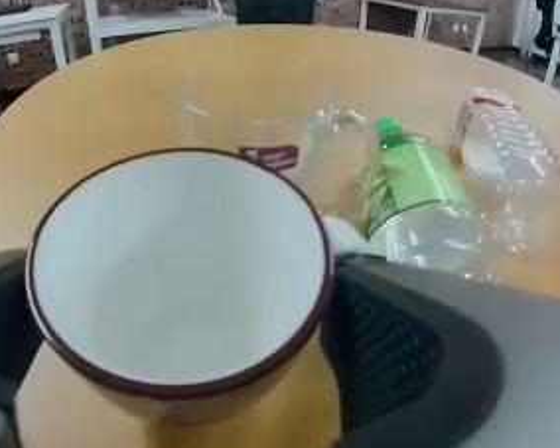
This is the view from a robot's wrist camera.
The point at 213,176 appears at a camera distance of 8cm.
The estimated depth of the point at 229,298 from the camera is 8cm.
Relative to the point at 225,243, the point at 371,42 is further back by 59cm.
